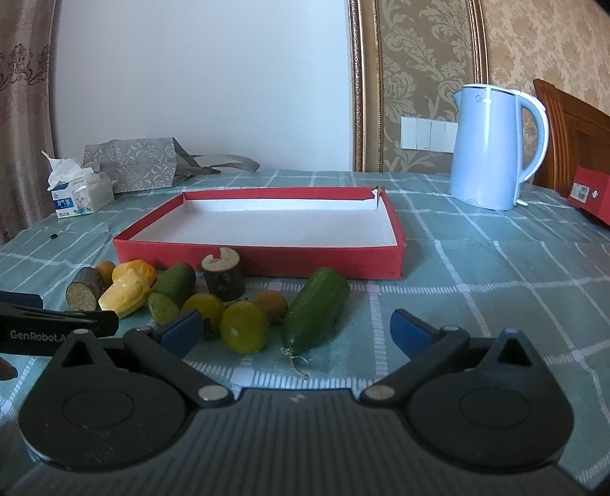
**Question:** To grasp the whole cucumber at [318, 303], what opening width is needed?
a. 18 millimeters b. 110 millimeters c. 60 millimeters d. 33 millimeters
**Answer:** d

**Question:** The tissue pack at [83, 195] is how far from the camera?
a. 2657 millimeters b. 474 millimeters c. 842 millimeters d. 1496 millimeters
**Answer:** b

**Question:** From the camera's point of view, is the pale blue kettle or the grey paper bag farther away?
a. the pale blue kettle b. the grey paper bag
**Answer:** b

